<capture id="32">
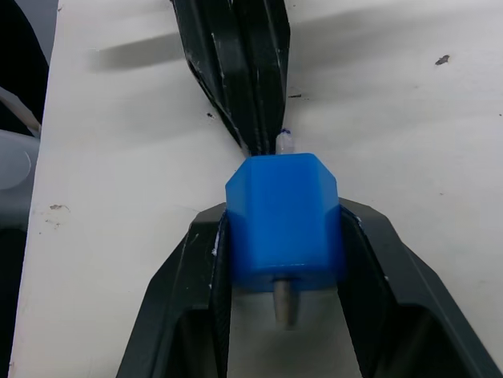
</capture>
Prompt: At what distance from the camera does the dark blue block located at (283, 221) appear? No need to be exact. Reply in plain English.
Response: Estimated at 0.08 m.

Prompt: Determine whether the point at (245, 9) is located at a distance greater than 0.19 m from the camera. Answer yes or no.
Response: no

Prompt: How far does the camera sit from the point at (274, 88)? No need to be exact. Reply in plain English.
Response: Somewhere near 0.10 m.

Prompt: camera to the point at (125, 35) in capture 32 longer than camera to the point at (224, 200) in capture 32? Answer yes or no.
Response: yes

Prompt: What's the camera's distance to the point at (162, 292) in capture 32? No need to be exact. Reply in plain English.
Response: I'd say 0.06 m.

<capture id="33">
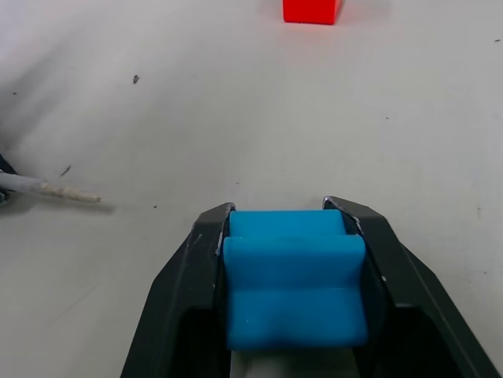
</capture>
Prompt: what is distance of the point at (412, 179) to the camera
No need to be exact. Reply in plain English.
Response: Depth: 0.11 m.

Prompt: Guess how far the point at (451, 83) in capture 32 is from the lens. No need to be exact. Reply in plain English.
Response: About 0.11 m from the camera.

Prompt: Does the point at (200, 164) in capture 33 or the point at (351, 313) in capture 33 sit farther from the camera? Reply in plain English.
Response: the point at (200, 164) in capture 33

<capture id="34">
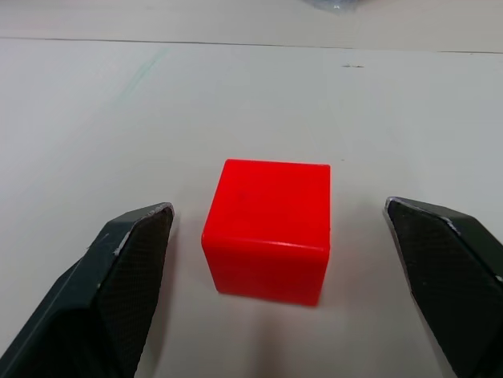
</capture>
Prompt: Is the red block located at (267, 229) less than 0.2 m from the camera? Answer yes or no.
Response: yes

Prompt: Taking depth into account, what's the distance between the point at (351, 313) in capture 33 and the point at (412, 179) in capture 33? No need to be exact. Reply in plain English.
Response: Best guess: 0.06 m.

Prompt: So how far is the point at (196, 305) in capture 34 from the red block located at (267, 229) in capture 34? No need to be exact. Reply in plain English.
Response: Just about 0.04 m.

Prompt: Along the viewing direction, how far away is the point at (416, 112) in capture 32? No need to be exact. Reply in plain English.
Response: Somewhere near 0.11 m.

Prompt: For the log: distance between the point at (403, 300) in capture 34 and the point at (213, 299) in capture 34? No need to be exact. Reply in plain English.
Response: ~0.05 m

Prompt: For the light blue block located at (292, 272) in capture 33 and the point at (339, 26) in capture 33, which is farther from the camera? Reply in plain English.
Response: The point at (339, 26) in capture 33 is deeper.

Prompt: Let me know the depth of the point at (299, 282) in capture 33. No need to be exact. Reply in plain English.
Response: The depth is 0.07 m.

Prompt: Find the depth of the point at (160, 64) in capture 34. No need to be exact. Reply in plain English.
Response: 0.19 m from the camera.

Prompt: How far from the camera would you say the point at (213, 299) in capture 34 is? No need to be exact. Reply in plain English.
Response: It's roughly 0.09 m from the lens.

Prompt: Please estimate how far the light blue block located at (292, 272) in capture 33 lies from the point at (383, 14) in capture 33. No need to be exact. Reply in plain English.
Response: Around 0.16 m.

